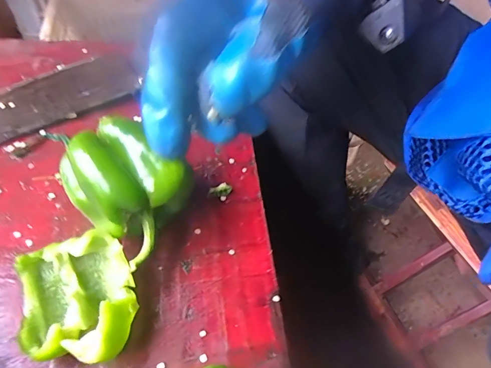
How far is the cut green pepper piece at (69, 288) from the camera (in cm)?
22.3
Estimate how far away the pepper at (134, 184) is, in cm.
25.4
